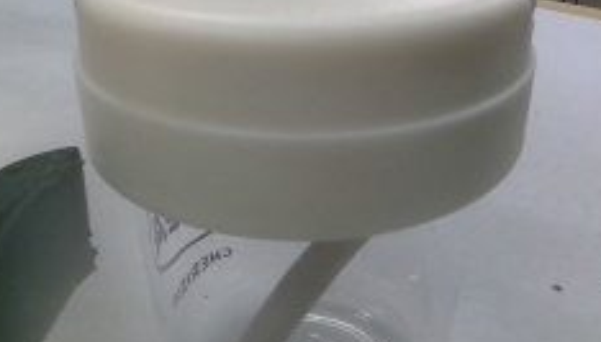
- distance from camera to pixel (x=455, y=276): 20 cm
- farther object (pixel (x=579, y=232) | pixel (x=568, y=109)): pixel (x=568, y=109)
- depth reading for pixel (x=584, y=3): 141 cm
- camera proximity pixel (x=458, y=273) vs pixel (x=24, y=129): pixel (x=458, y=273)
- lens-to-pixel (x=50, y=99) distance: 32 cm
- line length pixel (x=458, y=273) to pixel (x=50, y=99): 25 cm
